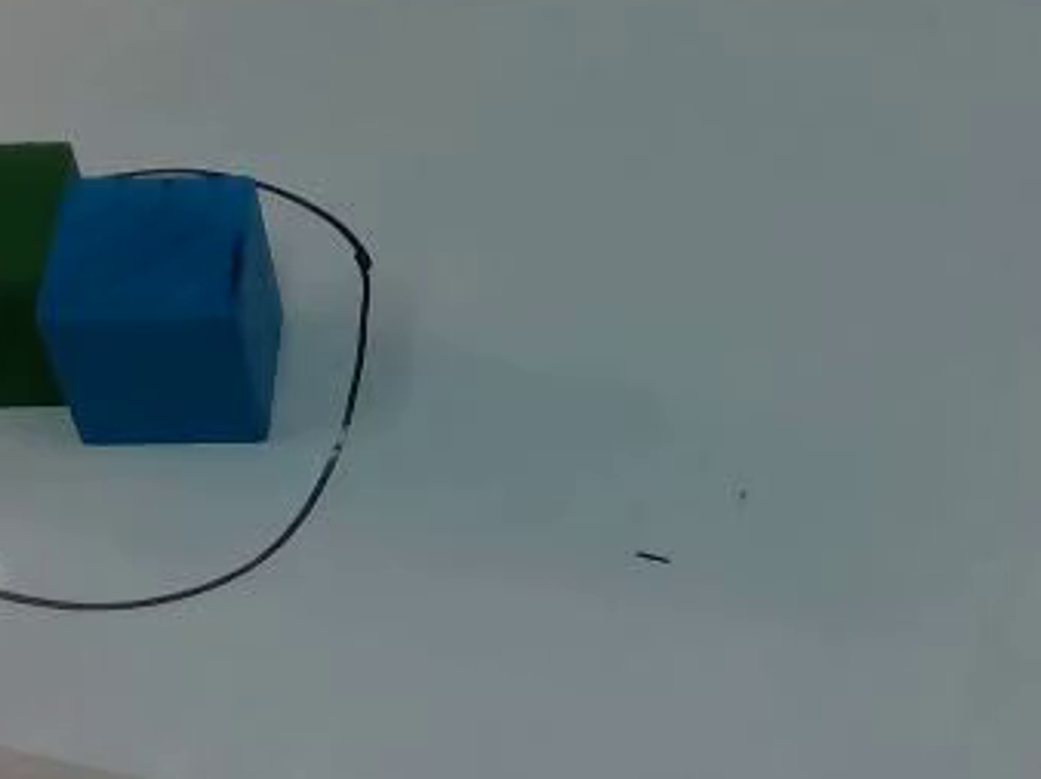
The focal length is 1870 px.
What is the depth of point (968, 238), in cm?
53.0
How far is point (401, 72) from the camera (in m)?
0.582
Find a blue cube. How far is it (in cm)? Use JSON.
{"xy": [161, 300], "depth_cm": 44.5}
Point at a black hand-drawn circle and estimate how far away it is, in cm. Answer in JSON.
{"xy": [361, 254], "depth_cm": 53.0}
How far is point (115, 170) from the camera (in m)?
0.553
